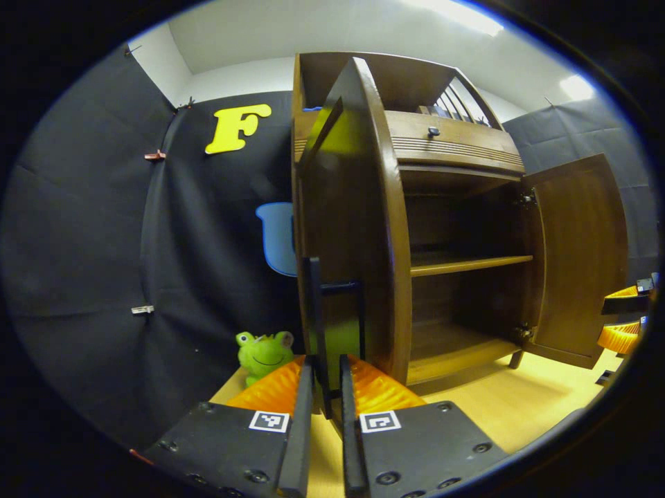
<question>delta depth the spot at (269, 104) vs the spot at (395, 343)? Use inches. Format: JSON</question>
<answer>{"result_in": 28.2}</answer>
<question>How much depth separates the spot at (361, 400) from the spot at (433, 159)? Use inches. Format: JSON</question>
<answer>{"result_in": 12.0}</answer>
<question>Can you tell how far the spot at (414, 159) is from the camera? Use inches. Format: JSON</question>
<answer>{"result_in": 15.0}</answer>
